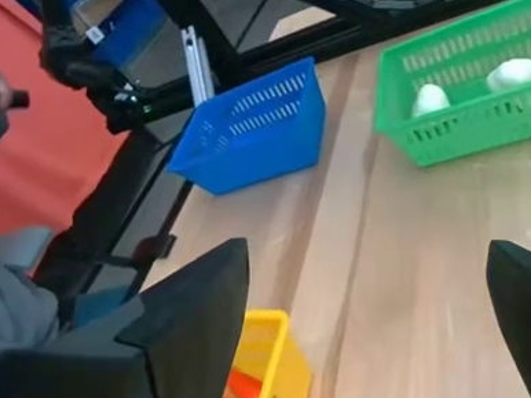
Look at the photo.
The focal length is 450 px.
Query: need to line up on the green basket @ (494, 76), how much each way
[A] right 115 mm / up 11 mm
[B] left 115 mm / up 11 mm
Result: A
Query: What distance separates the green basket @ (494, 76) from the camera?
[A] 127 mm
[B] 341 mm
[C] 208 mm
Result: B
